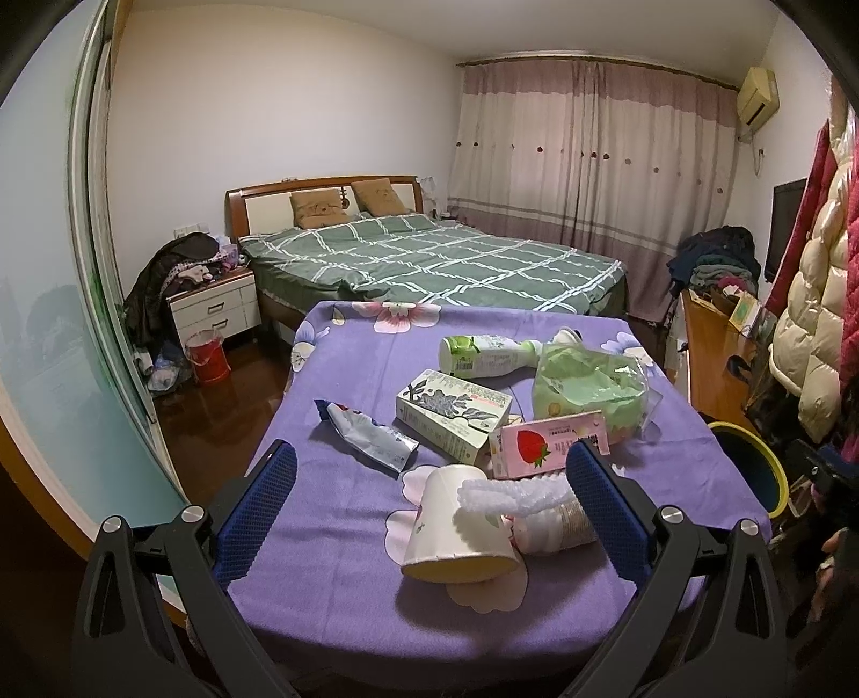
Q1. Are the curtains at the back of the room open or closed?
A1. Closed

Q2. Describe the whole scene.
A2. A cloth-covered table stands in a bedroom, holding a paper cup, small boxes, a bottle, a crumpled wrapper and a green plastic bag. Behind it is a double bed with two pillows beside drawn curtains. Clothes are piled on furniture at both sides of the room, and gripper jaws show at the bottom.

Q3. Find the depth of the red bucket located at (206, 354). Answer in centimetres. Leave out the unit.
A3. 149.3

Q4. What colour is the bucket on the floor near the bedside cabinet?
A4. Red

